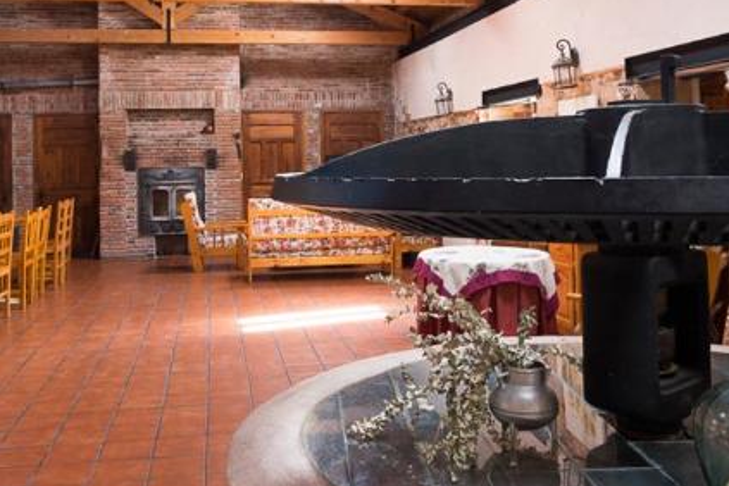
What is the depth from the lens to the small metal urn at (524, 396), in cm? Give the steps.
Edge pixels: (489, 400), (558, 400)
True size parallel to the image plane ≈ 19.5 cm
Size in the image = 558 - 489 = 69 px
Focal length ≈ 800 px
Distance = focal length · true size / size in the image = 800 · 19.5 / 69 = 226.1 cm
